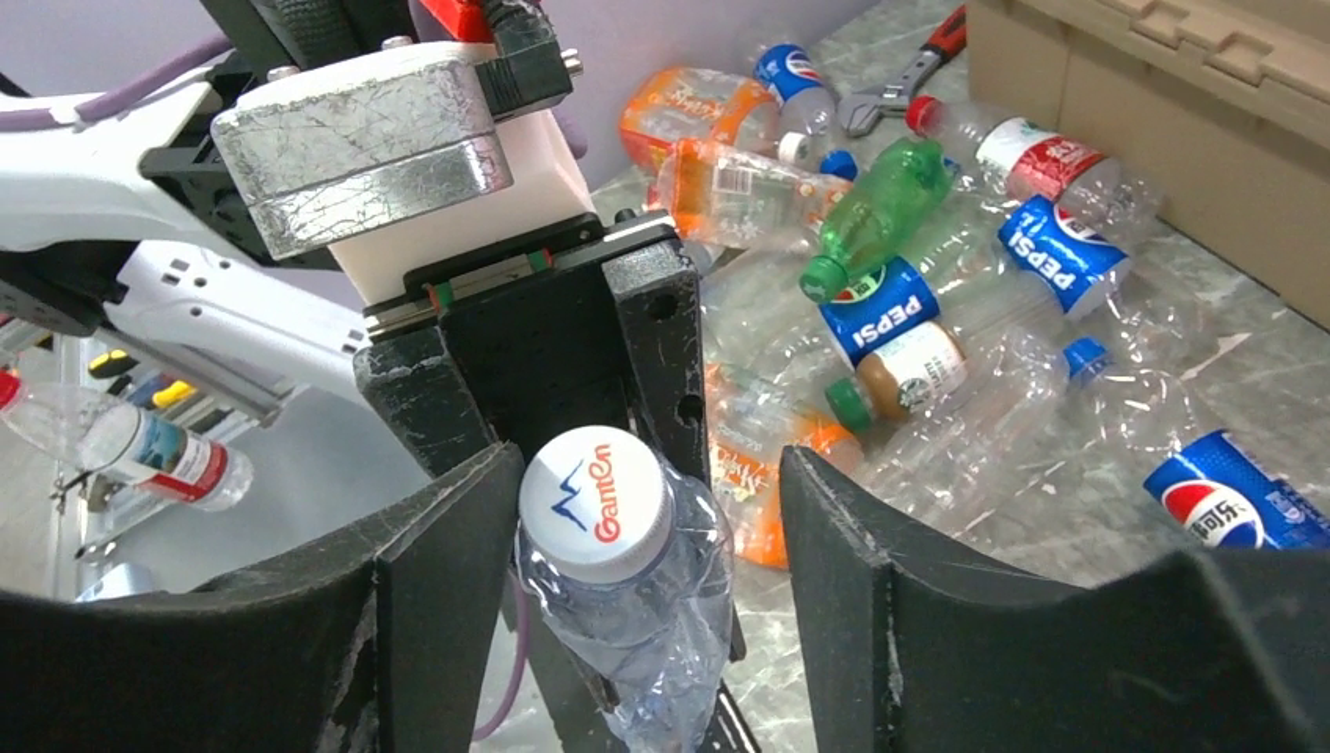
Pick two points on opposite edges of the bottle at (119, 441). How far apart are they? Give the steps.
Physical size ≈ 6.3 cm
Edge pixels: (106, 476), (134, 406)
Size in pixels = √((134 − 106)² + (476 − 406)²) = 75 px
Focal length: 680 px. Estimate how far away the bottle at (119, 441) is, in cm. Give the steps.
Distance = focal length × physical size ÷ size in pixels = 680 × 6.3 ÷ 75 = 57.1 cm
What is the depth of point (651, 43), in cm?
68.1
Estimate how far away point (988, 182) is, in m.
0.529
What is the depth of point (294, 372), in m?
0.441
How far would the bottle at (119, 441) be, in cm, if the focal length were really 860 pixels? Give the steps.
Distance = focal length × physical size ÷ size in pixels = 860 × 6.3 ÷ 75 = 72.2 cm
